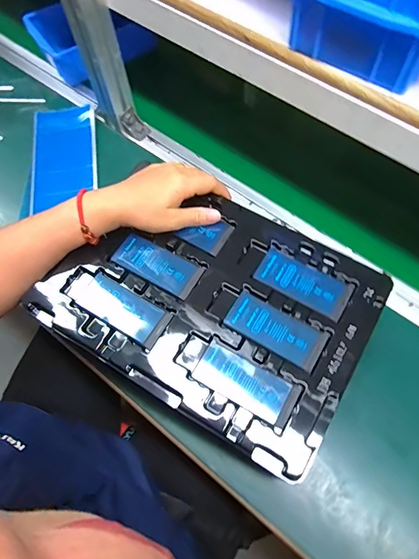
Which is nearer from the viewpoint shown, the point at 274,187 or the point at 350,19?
the point at 350,19

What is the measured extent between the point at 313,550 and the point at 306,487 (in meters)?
0.058

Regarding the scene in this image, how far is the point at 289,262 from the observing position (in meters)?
0.427

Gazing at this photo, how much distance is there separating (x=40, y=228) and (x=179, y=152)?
31.9cm

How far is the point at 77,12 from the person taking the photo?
48.0 cm

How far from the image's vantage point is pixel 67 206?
42.3 cm

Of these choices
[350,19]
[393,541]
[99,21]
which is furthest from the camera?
[99,21]

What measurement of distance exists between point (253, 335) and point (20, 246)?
10.24 inches

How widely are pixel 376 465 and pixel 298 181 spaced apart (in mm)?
766

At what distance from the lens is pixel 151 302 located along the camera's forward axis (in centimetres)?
41.8

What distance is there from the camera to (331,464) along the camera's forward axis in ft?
1.408

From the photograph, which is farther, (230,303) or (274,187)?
(274,187)

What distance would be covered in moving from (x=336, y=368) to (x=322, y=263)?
11.5 cm

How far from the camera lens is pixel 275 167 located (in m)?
1.033

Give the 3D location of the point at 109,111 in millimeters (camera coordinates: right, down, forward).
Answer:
(-155, -260, 609)

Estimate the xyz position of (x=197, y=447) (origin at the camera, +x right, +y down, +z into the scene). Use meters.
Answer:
(-0.013, 0.189, 0.432)

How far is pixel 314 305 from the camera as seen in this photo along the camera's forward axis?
15.85 inches

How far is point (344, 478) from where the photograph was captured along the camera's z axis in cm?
42.2

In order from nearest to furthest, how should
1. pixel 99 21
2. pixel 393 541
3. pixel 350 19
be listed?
pixel 350 19 < pixel 393 541 < pixel 99 21

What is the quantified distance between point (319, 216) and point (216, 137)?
341 millimetres

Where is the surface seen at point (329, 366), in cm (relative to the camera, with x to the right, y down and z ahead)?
(11.7, 8.5, 37.3)

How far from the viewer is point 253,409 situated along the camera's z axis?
364 millimetres

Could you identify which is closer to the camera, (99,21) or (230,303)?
(230,303)
